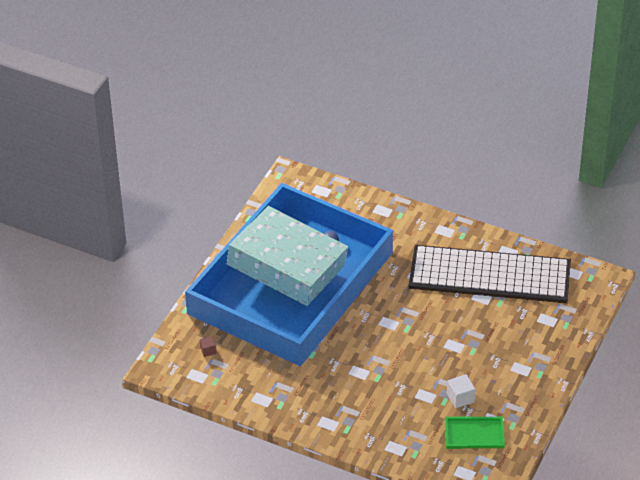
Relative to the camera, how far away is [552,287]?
15.738 ft

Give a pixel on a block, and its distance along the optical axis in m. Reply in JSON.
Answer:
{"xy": [208, 346], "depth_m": 4.669}

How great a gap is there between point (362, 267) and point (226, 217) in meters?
1.365

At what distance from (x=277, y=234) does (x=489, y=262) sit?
19.26 inches

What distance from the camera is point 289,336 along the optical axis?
4627 millimetres

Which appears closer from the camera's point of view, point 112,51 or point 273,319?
point 273,319

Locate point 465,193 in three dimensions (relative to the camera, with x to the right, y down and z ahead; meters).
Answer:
(0.418, -0.134, 6.133)

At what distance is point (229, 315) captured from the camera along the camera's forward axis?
4.688 meters

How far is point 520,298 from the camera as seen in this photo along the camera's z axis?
479.2cm

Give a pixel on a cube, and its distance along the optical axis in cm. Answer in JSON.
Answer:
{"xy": [460, 391], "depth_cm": 455.3}

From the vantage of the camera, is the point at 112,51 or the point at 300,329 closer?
the point at 300,329

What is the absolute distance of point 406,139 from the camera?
6292mm

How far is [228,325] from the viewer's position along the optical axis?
471.5cm

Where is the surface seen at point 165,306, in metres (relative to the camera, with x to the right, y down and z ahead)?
(-0.423, 0.182, 5.842)

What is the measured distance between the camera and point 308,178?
507.2cm

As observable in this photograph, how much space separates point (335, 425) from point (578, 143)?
198.8 cm

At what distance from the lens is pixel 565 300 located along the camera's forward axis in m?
4.776

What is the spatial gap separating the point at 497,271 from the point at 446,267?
116mm
